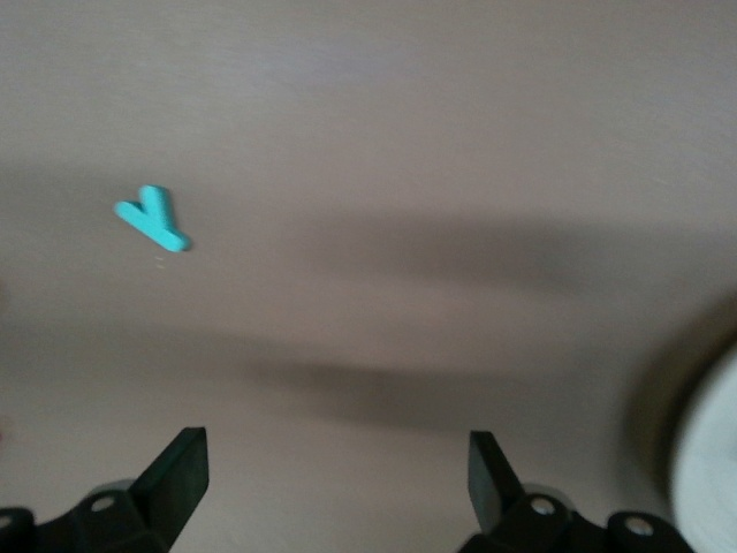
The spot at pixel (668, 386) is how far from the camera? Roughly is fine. 227 mm, roughly.
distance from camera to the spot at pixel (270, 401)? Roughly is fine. The spot at pixel (270, 401) sits about 243 mm away.
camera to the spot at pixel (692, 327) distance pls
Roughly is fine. Estimated at 218 mm.
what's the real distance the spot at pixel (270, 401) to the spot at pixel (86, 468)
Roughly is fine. About 123 mm apart.
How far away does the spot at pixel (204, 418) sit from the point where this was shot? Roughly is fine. Roughly 248 mm from the viewpoint.
